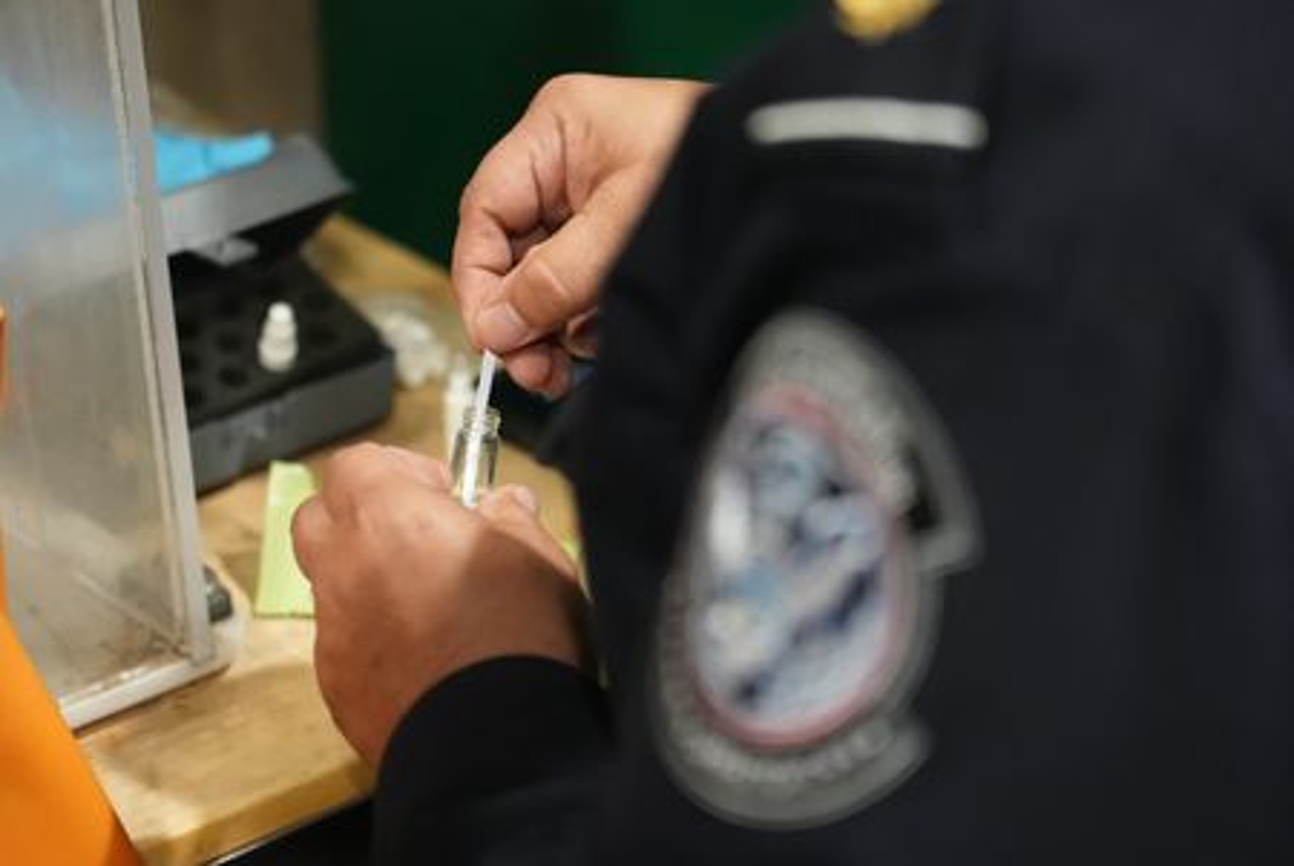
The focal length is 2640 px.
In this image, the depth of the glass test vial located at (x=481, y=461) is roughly 88cm.
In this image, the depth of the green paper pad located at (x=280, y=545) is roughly 101cm.
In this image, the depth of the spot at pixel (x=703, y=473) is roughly 60cm.
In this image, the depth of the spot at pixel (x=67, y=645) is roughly 94cm.
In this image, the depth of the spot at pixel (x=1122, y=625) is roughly 56cm.
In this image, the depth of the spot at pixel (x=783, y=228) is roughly 58cm.
